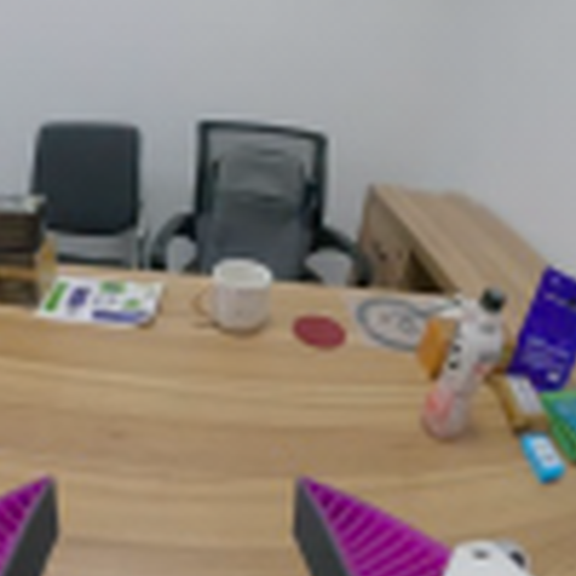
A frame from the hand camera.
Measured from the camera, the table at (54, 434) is 52.8 cm away.
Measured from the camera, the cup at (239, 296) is 73.9 cm away.
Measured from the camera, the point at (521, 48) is 145.6 cm away.
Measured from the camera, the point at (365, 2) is 171.6 cm away.
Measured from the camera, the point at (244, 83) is 180.0 cm away.
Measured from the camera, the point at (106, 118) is 176.6 cm away.
